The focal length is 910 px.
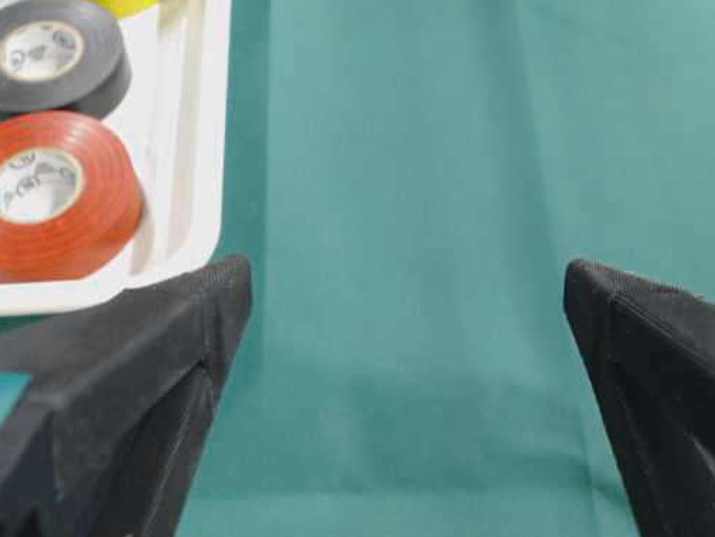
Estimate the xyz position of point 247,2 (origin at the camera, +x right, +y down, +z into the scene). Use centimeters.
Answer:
(-5.3, -12.8, 43.7)

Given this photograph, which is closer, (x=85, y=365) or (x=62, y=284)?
(x=85, y=365)

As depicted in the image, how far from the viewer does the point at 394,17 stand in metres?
0.430

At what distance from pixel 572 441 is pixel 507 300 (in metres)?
0.059

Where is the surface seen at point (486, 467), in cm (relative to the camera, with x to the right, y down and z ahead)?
(4.4, 6.8, 31.1)

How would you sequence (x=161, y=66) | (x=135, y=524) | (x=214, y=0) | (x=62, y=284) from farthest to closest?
1. (x=161, y=66)
2. (x=214, y=0)
3. (x=62, y=284)
4. (x=135, y=524)

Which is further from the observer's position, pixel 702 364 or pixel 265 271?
pixel 265 271

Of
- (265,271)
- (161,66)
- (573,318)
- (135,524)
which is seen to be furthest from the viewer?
(161,66)

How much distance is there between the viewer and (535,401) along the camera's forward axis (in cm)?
32.4

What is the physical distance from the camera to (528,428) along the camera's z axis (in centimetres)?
31.8

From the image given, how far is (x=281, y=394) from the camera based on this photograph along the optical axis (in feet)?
1.074

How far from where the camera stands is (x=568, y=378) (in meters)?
0.328

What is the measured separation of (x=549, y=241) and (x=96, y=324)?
0.863ft

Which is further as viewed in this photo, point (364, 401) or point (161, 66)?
point (161, 66)

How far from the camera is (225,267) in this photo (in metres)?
0.156

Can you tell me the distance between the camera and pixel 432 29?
16.76 inches

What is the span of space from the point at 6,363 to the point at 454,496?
0.222 meters

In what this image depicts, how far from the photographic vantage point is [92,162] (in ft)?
1.186

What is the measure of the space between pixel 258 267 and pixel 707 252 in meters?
0.176

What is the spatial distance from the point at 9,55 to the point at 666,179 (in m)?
0.288

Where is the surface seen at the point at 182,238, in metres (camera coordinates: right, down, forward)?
(-0.063, -0.011, 0.329)

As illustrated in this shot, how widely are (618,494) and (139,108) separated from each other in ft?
0.833

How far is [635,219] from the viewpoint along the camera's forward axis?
14.37 inches
